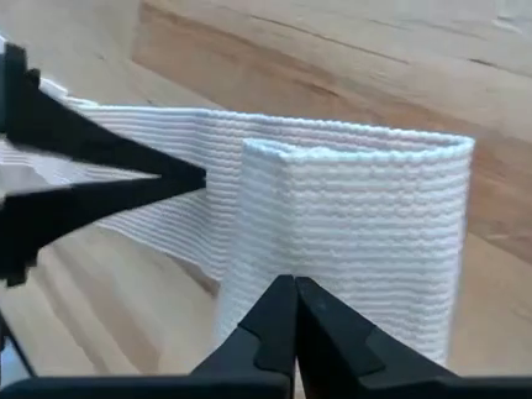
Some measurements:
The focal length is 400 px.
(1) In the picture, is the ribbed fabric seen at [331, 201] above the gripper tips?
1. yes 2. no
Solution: 1
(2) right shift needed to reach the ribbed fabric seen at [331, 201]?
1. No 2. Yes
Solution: 2
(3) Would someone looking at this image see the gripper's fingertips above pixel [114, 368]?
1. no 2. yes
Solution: 2
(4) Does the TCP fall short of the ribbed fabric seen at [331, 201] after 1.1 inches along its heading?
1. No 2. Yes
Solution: 1
